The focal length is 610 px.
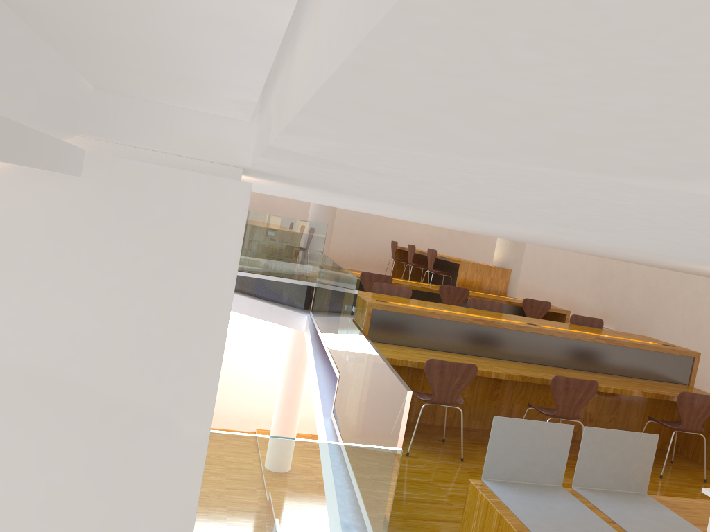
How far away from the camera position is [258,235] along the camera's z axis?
7.69m

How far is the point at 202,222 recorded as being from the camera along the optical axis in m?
1.23

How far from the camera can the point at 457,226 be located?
2.50 m

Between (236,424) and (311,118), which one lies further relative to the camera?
(236,424)

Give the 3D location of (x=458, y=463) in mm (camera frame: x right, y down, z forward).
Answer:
(716, 1366, 4244)

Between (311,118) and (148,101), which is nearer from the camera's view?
(311,118)

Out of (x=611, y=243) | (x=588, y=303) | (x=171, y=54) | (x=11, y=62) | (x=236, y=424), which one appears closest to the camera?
(x=171, y=54)

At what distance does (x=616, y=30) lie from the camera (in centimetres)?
21

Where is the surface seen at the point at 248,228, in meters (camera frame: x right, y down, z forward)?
(-1.32, -0.46, 7.64)

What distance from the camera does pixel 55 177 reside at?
1.16 m

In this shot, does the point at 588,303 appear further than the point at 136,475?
Yes

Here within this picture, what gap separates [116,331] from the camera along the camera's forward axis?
1212 millimetres

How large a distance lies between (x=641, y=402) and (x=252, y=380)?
7675 mm

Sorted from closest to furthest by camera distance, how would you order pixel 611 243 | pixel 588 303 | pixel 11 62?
pixel 11 62, pixel 611 243, pixel 588 303

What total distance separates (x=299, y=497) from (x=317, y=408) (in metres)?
2.65

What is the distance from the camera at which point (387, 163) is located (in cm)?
72

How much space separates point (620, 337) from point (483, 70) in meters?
6.02

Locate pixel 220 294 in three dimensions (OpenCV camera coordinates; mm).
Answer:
(-273, 58, 1249)

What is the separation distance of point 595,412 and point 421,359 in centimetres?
190

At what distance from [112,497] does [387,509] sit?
1892 millimetres

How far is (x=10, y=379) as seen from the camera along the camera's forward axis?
1.18m

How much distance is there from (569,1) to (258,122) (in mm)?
1003

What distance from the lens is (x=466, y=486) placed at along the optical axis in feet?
12.7
